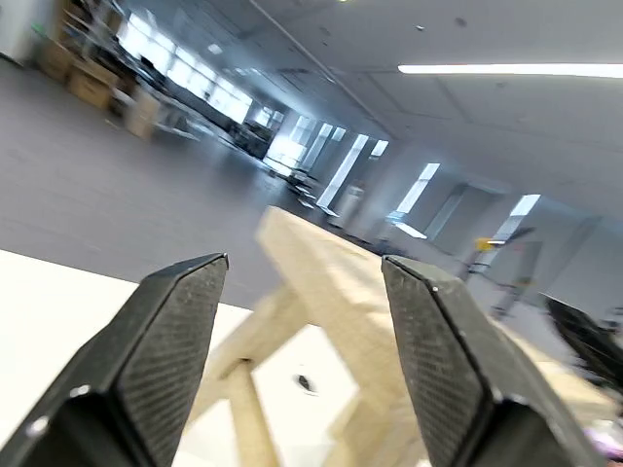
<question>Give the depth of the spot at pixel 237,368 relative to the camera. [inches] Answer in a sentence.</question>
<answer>The estimated depth of the spot at pixel 237,368 from the camera is 8.3 in.</answer>
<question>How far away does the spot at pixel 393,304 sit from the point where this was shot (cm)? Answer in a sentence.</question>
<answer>From the viewpoint of this photo, the spot at pixel 393,304 is 9.1 cm away.</answer>
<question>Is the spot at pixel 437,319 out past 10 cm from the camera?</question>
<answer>Nope</answer>
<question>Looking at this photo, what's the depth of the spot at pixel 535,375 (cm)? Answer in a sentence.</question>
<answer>The spot at pixel 535,375 appears at a camera distance of 5.4 cm.</answer>
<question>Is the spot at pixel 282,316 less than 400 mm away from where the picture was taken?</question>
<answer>Yep</answer>
